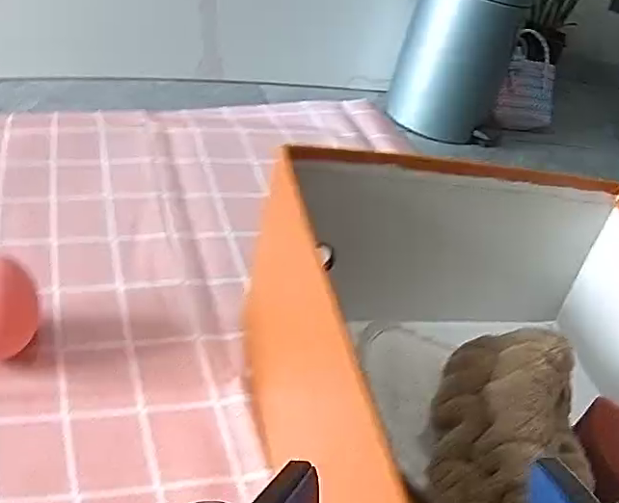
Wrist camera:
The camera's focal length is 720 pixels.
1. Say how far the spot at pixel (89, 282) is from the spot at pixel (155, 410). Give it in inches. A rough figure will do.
Around 4 inches, point to point.
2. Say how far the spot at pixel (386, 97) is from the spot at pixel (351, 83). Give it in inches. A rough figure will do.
Around 4 inches, point to point.
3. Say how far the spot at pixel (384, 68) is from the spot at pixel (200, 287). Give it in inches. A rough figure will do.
Around 53 inches, point to point.
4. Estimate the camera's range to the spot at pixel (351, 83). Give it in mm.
The camera is 1646 millimetres from the spot at pixel (351, 83).
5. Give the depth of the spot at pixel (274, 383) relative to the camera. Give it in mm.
That's 307 millimetres.
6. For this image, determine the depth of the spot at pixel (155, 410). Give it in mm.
Roughly 323 millimetres from the viewpoint.
